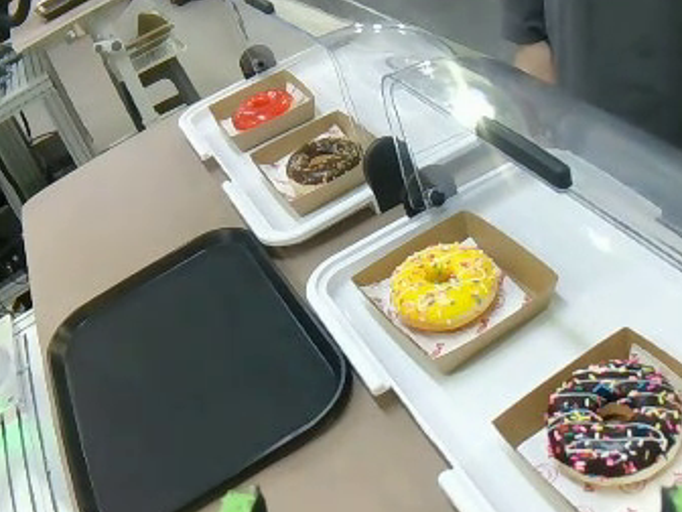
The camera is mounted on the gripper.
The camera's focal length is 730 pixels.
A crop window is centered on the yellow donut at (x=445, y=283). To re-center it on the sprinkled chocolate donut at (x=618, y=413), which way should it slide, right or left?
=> Right
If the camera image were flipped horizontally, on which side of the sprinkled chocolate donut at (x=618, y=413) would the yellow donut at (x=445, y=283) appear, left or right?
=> Right
